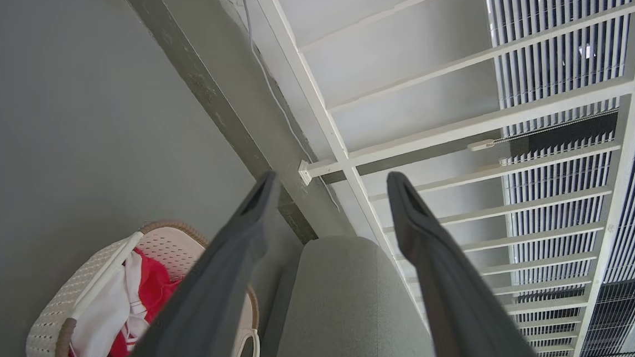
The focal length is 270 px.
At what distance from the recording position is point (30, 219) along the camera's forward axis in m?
0.35

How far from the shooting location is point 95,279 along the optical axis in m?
0.30

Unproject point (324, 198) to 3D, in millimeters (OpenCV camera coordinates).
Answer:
(28, 79, 1112)

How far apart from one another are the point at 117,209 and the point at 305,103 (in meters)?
0.72

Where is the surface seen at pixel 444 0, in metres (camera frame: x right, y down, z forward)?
(0.388, -0.544, 0.779)

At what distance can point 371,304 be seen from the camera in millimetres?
602

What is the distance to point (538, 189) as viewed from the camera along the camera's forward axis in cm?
91.6

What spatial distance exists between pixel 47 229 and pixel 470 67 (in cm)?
113.8

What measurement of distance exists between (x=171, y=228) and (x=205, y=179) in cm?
27.2

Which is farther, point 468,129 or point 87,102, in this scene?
point 468,129

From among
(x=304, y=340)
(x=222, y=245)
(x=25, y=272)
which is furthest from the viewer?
(x=304, y=340)

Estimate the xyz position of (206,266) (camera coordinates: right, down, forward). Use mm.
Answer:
(-28, 22, 70)

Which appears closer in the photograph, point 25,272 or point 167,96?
point 25,272

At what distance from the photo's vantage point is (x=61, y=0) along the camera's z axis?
427 millimetres

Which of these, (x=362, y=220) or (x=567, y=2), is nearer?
(x=567, y=2)

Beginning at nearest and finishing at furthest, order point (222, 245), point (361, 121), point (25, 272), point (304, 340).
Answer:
point (222, 245) < point (25, 272) < point (304, 340) < point (361, 121)

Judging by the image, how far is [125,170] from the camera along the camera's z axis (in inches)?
19.08

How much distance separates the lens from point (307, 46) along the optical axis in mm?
694

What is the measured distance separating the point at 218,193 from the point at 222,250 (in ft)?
2.13

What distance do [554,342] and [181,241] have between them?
72.58 inches

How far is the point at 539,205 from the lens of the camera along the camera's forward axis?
91.8 cm

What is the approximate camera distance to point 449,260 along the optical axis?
0.07 metres

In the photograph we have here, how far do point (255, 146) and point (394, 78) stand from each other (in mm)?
563
